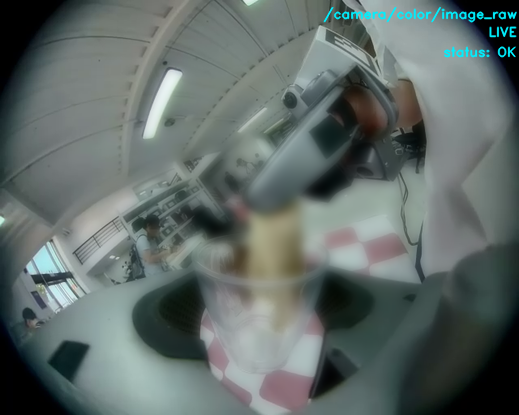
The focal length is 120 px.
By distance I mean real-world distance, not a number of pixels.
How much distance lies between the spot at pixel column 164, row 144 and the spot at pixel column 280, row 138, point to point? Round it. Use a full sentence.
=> A straight line from the spot at pixel column 164, row 144 to the spot at pixel column 280, row 138 would be 5.3 meters long.
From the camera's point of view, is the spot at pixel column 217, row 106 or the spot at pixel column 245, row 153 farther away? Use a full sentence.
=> For the spot at pixel column 245, row 153 versus the spot at pixel column 217, row 106, the deeper object is the spot at pixel column 245, row 153.
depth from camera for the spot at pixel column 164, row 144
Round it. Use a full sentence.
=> The range from the camera to the spot at pixel column 164, row 144 is 2.3 meters.
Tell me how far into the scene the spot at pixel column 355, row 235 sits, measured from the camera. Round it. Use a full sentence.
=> Looking through the camera, the spot at pixel column 355, row 235 is about 0.3 meters away.
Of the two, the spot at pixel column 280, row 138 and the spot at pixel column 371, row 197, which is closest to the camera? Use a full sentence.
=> In the comparison between the spot at pixel column 280, row 138 and the spot at pixel column 371, row 197, the closer to the camera is the spot at pixel column 371, row 197.
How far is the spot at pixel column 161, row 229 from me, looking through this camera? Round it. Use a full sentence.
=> Measured from the camera, the spot at pixel column 161, row 229 is 2.0 meters away.
